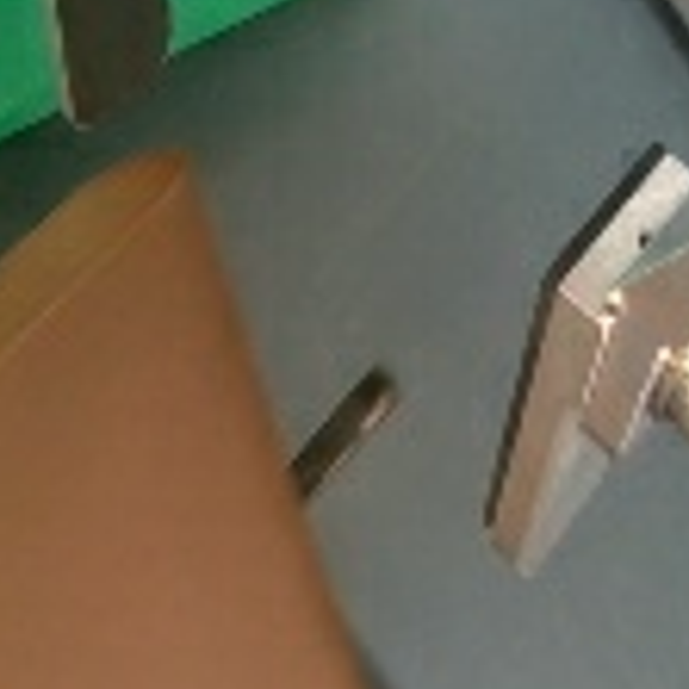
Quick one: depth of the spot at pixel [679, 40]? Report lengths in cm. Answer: About 35.5 cm.
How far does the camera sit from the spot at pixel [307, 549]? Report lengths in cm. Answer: About 15.8 cm.
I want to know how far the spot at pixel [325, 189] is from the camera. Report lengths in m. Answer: About 0.281 m.
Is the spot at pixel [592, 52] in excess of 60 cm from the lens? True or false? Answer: False.
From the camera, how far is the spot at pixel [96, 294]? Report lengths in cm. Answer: About 12.2 cm.
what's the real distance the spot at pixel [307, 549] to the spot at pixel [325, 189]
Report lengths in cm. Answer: About 13.6 cm.
